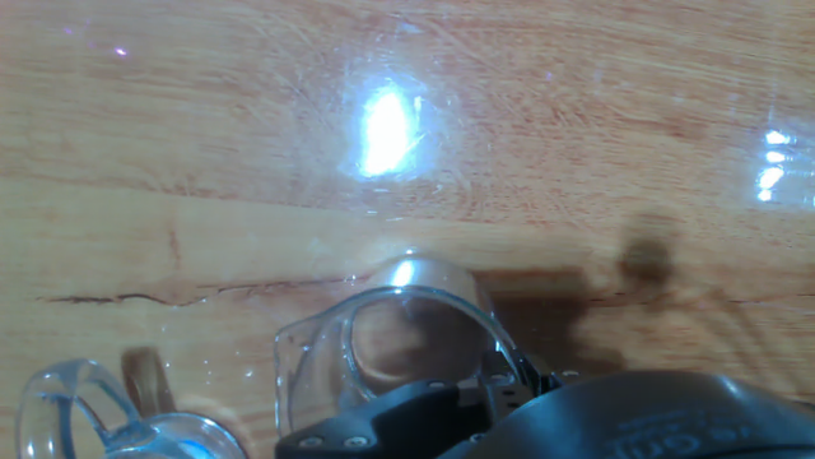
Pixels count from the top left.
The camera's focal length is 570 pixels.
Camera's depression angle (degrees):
87°
